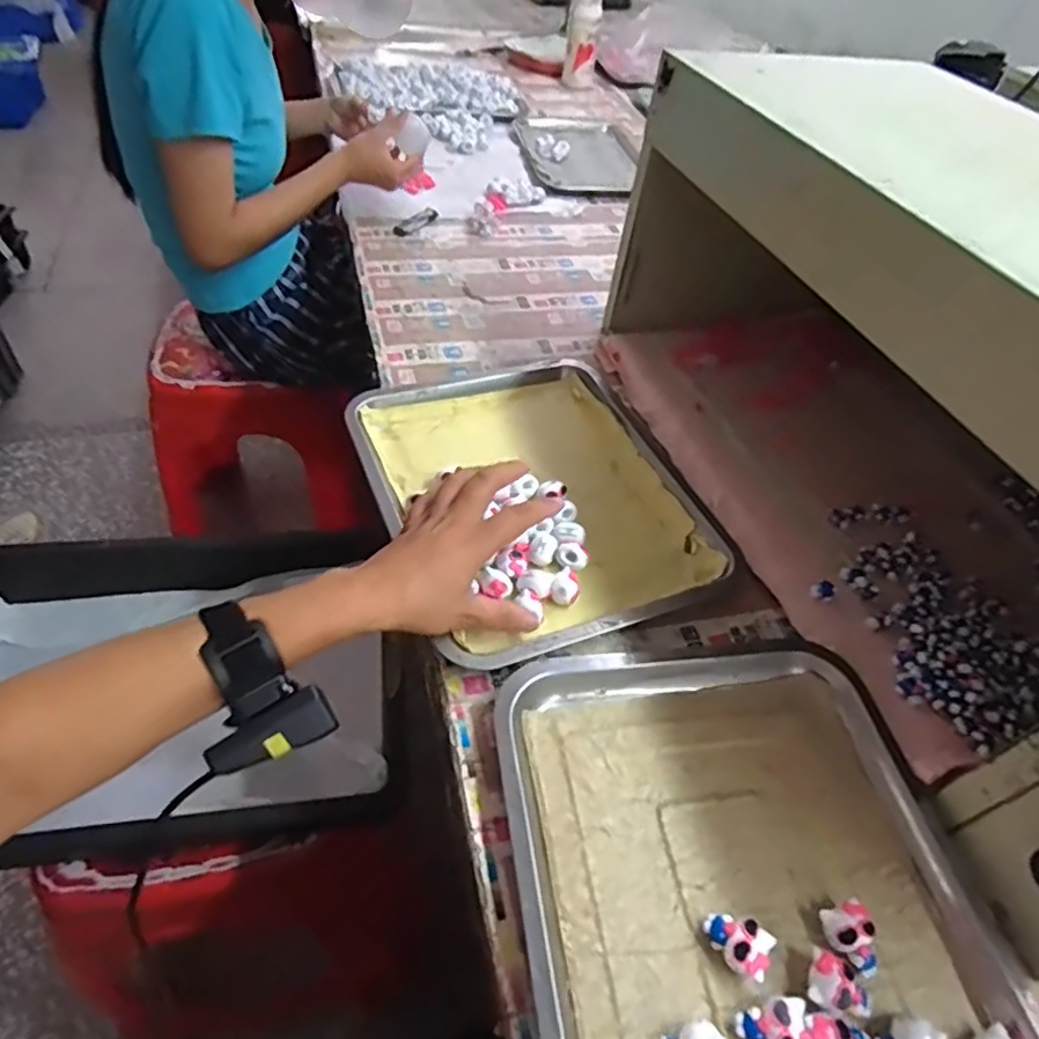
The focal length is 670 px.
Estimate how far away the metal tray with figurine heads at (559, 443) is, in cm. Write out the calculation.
Opposite edges: (435, 644), (721, 536)
True size ~ 26.5 cm
Size in pixels = sqrt((721 - 435)**2 + (644 - 536)**2) = 306 px
Depth = focal length * true size / size in pixels = 670 * 26.5 / 306 = 58.0 cm
